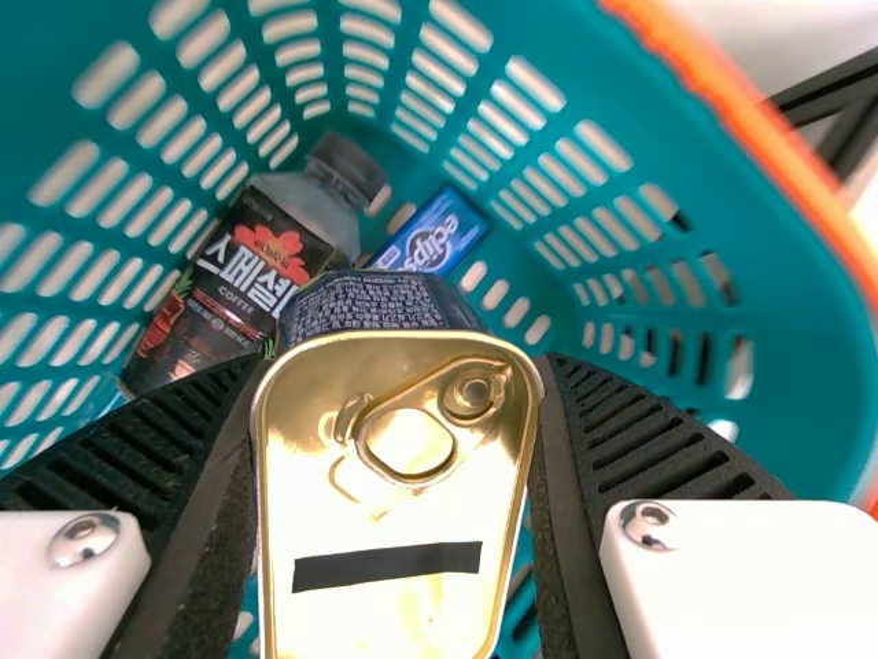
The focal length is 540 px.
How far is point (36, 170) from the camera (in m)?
0.155
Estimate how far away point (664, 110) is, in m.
0.157
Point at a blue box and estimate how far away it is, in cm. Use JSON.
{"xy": [446, 227], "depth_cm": 29.9}
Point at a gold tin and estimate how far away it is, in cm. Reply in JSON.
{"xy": [394, 433], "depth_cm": 10.7}
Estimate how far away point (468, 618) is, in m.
0.121
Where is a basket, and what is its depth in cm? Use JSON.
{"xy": [672, 246], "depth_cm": 21.0}
